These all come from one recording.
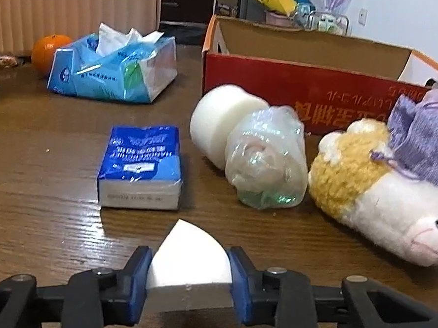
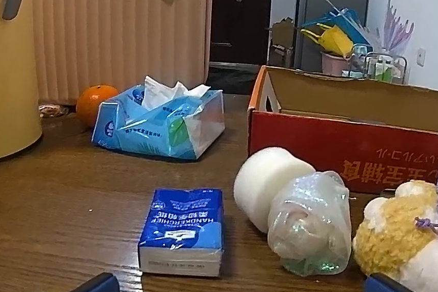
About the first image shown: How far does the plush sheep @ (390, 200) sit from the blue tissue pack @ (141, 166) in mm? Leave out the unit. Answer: 157
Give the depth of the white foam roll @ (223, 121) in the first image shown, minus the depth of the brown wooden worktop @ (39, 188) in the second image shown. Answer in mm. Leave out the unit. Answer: -78
